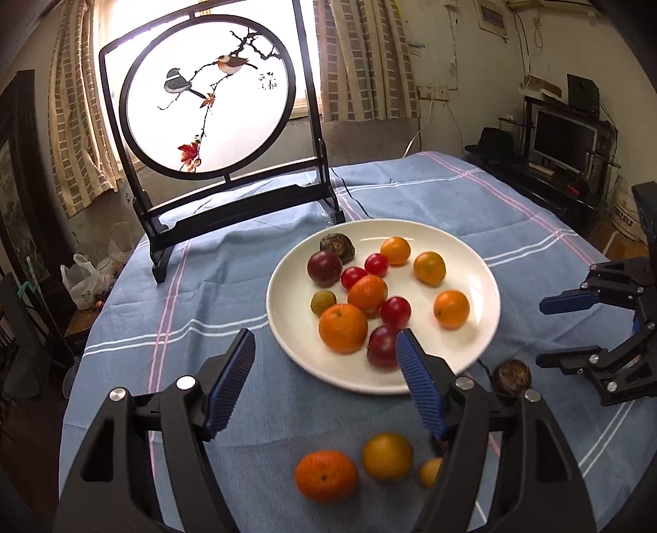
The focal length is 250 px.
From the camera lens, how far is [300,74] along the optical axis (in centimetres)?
33.9

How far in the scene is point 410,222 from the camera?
346 millimetres

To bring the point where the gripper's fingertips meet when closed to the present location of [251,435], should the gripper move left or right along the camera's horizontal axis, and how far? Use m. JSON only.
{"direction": "left", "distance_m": 0.063}

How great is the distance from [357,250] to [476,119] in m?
1.358

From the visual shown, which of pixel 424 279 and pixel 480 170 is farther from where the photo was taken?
pixel 480 170

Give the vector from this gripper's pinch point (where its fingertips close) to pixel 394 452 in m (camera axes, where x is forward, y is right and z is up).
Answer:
(0.002, 0.047, -0.088)

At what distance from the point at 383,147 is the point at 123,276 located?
1167mm

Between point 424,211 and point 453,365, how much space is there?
0.330 m

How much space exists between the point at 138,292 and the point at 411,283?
0.432 meters

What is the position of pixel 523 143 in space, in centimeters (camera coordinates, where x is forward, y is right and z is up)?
(104.9, 123.1, 78.2)

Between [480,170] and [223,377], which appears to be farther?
[480,170]

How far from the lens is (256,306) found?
12.17 inches

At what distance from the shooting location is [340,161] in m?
1.115

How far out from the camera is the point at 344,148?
1.082 meters

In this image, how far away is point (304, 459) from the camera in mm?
142

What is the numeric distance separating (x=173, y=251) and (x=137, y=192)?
0.474ft

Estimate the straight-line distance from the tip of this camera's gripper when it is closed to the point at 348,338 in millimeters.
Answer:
90

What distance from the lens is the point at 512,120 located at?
0.931m

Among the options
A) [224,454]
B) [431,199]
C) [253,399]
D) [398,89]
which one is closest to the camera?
[224,454]

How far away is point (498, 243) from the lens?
33.9cm

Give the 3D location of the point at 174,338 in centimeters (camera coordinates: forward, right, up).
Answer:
(27.0, -19.0, -8.7)

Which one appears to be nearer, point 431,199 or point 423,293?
point 423,293

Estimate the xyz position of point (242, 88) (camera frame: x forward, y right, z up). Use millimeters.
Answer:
(316, -135, 295)

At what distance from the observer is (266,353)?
0.815 feet

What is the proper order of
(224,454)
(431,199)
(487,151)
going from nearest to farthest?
(224,454) → (431,199) → (487,151)

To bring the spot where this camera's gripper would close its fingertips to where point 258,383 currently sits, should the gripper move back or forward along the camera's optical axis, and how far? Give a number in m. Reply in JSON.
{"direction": "forward", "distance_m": 0.089}

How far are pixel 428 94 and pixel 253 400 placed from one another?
1380mm
